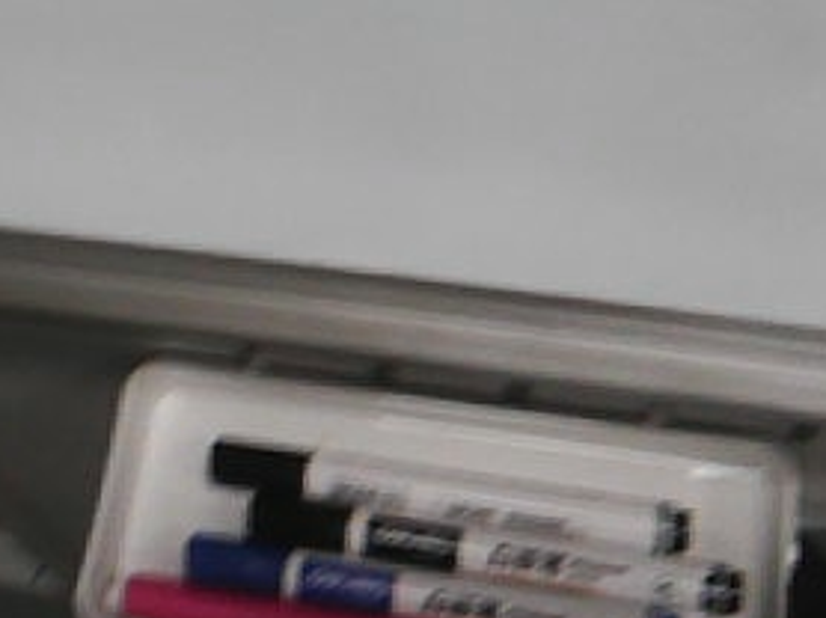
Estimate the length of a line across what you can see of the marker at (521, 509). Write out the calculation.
Physical size ≈ 14.4 cm
Edge pixels: (213, 460), (691, 536)
Size in the image = √((691 − 213)² + (536 − 460)²) = 484 px
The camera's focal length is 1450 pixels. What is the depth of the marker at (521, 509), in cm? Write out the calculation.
Distance = focal length × physical size ÷ size in the image = 1450 × 14.4 ÷ 484 = 43.1 cm
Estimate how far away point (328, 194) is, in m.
0.289
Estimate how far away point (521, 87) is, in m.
0.273
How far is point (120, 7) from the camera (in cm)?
28.2
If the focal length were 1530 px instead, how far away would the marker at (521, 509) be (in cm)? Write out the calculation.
Distance = focal length × physical size ÷ size in the image = 1530 × 14.4 ÷ 484 = 45.5 cm
